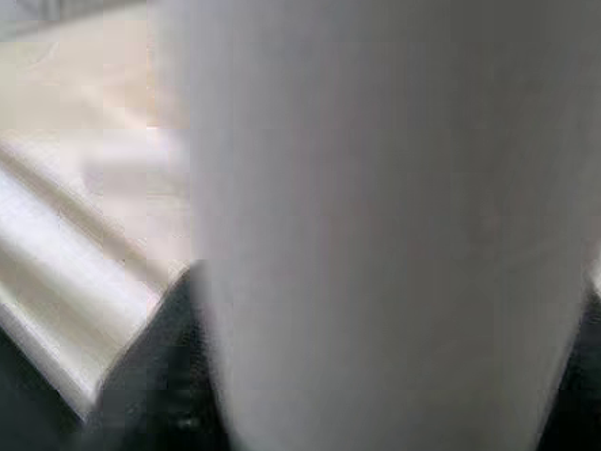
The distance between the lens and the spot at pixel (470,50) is 4 cm.
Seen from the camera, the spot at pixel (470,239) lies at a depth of 5 cm.
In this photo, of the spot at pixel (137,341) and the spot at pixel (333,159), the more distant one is the spot at pixel (137,341).
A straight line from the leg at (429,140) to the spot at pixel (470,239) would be 1 cm long.
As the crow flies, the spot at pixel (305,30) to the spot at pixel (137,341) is 5 cm.
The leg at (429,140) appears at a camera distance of 4 cm.
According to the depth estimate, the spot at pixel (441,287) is 5 cm from the camera.
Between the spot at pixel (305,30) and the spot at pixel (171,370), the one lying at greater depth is the spot at pixel (171,370).
